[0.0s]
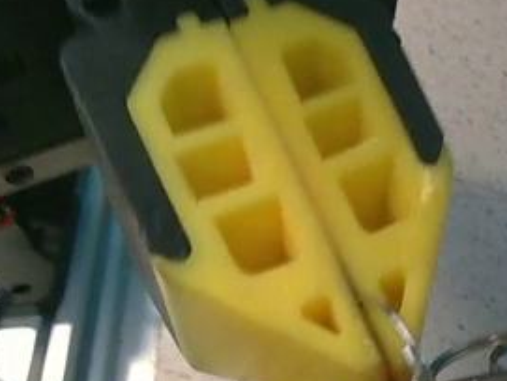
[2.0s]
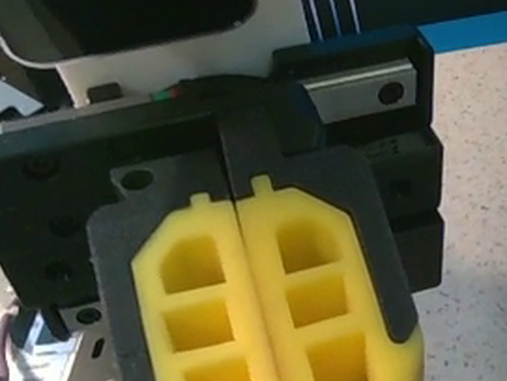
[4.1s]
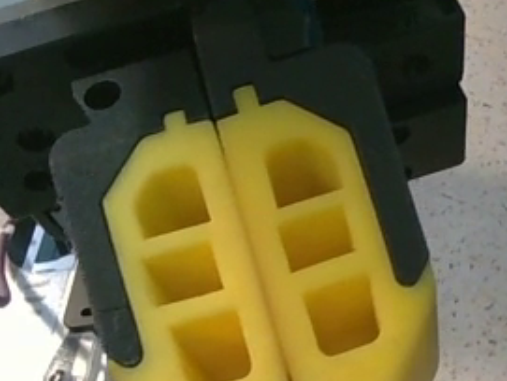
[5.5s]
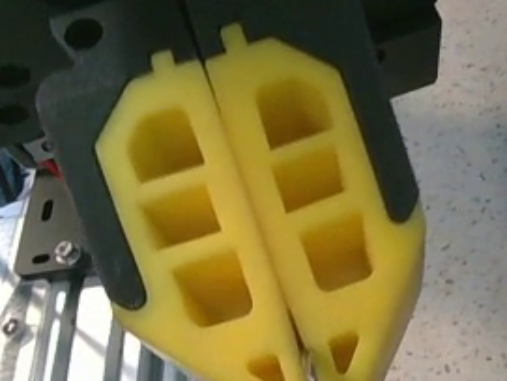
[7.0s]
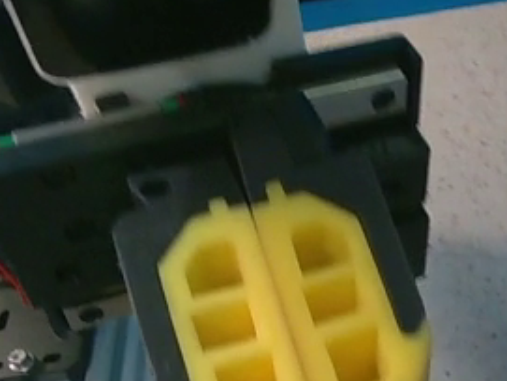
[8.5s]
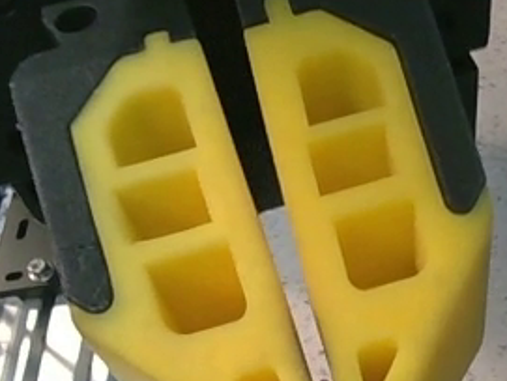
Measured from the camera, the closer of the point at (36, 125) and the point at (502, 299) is the point at (36, 125).
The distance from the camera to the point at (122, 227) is 0.096 metres.
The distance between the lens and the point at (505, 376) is 0.321 metres.
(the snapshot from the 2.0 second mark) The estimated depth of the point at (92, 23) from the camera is 0.126 metres.
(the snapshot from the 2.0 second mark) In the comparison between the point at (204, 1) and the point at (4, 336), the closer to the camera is the point at (204, 1).
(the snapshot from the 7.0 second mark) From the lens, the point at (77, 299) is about 0.175 metres away.
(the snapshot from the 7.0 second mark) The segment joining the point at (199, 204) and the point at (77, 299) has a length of 0.047 metres.
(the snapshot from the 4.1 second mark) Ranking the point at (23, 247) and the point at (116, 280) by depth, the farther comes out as the point at (23, 247).
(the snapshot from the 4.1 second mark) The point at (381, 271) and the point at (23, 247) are 0.433 metres apart.
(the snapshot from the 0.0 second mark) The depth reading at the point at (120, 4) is 0.126 metres.
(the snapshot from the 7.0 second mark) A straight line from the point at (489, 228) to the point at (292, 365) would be 0.354 metres long.
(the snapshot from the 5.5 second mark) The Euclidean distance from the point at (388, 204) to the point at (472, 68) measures 0.358 metres.
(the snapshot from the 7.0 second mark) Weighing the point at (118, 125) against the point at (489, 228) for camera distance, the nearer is the point at (118, 125).
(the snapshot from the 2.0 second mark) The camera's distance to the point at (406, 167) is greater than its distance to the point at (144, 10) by 0.045 metres.
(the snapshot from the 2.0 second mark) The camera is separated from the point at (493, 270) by 0.424 metres.
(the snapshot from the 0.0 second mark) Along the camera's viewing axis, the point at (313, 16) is 0.122 metres out.
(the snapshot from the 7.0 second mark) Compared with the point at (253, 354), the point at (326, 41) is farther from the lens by 0.523 metres.
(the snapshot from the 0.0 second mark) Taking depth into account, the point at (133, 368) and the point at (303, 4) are 0.278 metres apart.
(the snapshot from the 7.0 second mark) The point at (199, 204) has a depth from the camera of 0.147 metres.
